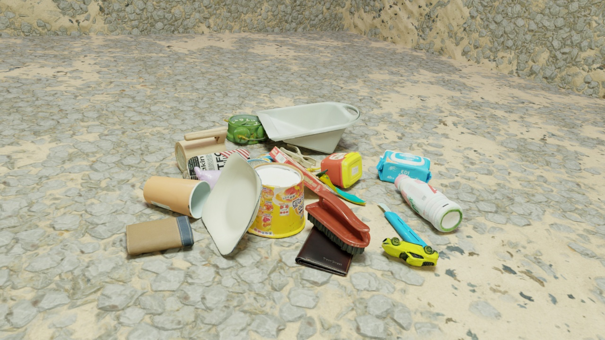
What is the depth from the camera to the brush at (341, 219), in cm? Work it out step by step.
Opposite edges: (307, 205), (362, 252)
Physical size across the view ≈ 13.8 cm
Size in the image = √((362 − 307)² + (252 − 205)²) = 72 px
Focal length ≈ 430 px
Distance = focal length × physical size ÷ size in the image = 430 × 13.8 ÷ 72 = 82.4 cm
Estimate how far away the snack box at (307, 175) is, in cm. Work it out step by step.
Opposite edges: (273, 147), (331, 193)
Physical size across the view ≈ 16.7 cm
Size in the image = √((331 − 273)² + (193 − 147)²) = 74 px
Distance = focal length × physical size ÷ size in the image = 430 × 16.7 ÷ 74 = 97.0 cm
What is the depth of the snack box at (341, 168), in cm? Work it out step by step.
Opposite edges: (320, 169), (362, 169)
Physical size across the view ≈ 10.3 cm
Size in the image = 362 − 320 = 42 px
Distance = focal length × physical size ÷ size in the image = 430 × 10.3 ÷ 42 = 105.5 cm
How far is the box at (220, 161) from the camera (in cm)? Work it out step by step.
Opposite edges: (184, 175), (247, 150)
Physical size across the view ≈ 16.2 cm
Size in the image = √((247 − 184)² + (175 − 150)²) = 68 px
Distance = focal length × physical size ÷ size in the image = 430 × 16.2 ÷ 68 = 102.4 cm
